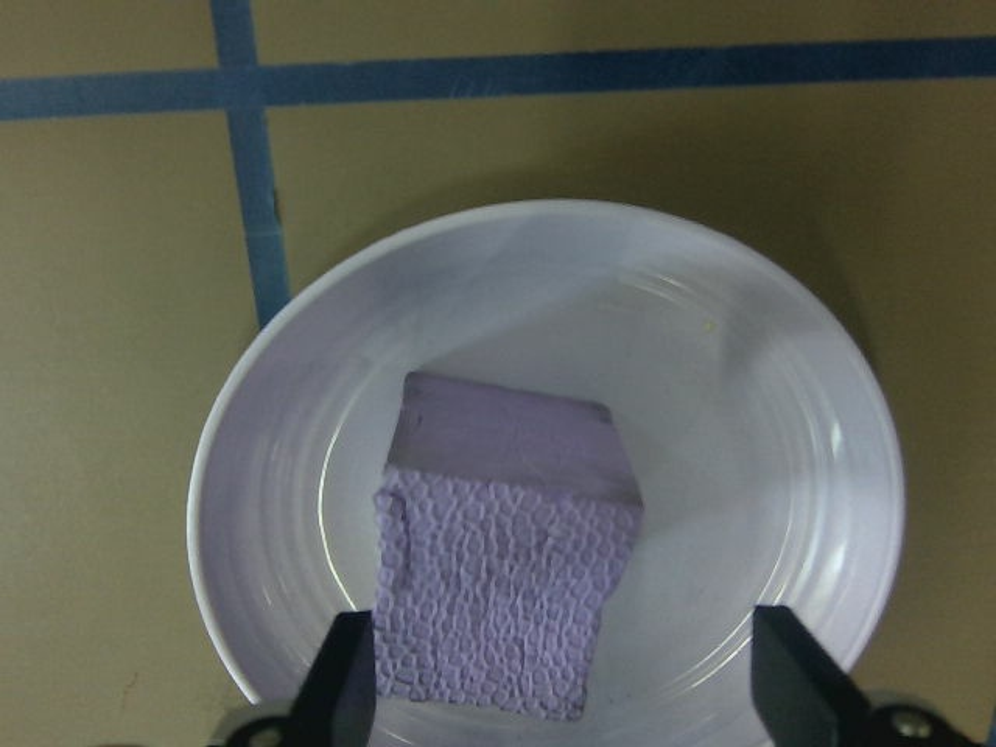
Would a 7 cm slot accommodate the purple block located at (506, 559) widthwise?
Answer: yes
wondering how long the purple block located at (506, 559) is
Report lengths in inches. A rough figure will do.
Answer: I'd say 3 in.
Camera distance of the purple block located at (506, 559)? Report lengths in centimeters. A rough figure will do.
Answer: Maybe 15 cm.
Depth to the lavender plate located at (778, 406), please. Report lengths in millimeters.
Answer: Its depth is about 206 mm.
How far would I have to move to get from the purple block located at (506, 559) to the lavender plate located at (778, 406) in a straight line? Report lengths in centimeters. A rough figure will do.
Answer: Close to 10 cm.
